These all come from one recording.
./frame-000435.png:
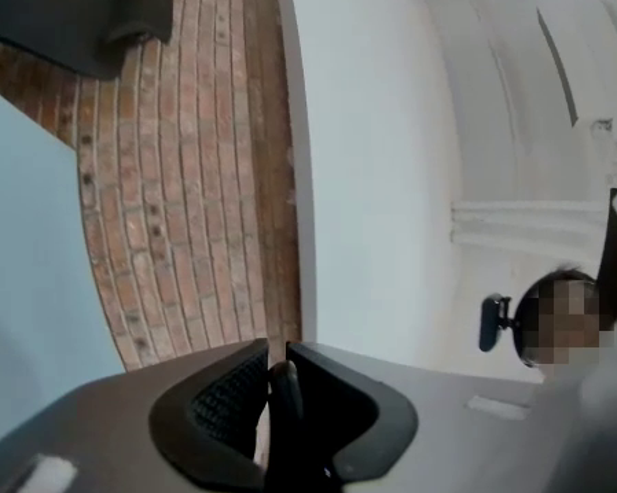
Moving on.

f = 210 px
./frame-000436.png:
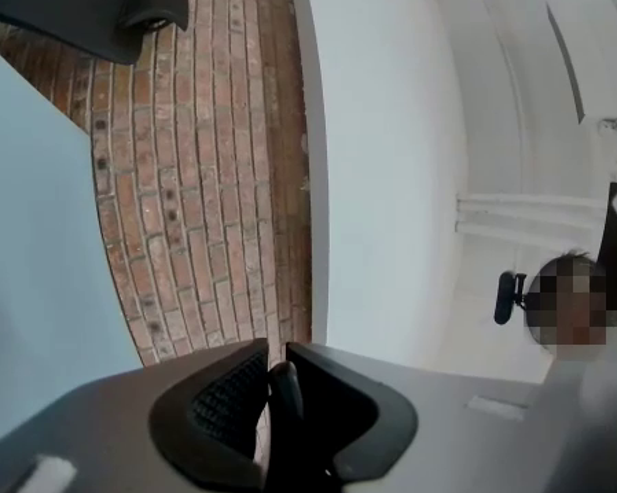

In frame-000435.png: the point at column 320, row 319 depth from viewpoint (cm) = 75
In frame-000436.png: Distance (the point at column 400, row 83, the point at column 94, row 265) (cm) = 137
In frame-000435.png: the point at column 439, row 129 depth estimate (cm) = 124
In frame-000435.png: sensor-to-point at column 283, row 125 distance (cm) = 71
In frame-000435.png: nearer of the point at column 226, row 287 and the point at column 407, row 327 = point at column 226, row 287
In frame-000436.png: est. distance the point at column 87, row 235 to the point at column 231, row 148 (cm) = 48
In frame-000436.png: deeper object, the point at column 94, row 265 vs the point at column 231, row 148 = point at column 231, row 148
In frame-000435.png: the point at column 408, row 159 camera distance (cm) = 100
